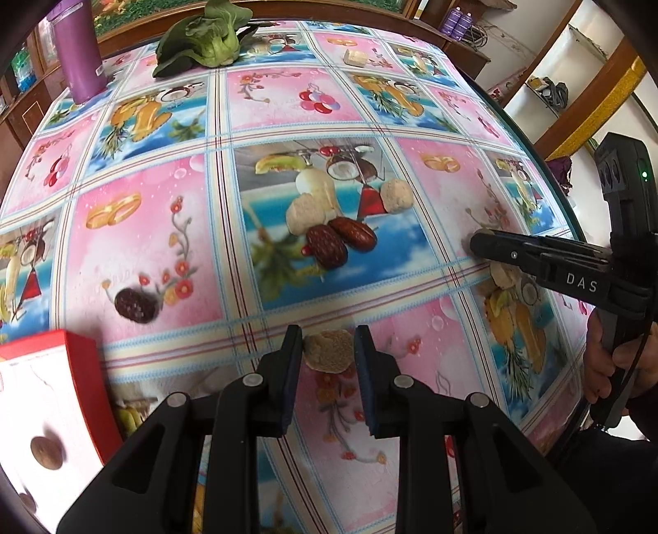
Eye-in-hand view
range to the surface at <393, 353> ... 14.1 cm
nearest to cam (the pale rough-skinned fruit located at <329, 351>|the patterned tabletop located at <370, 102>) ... the pale rough-skinned fruit
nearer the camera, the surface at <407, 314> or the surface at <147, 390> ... the surface at <147, 390>
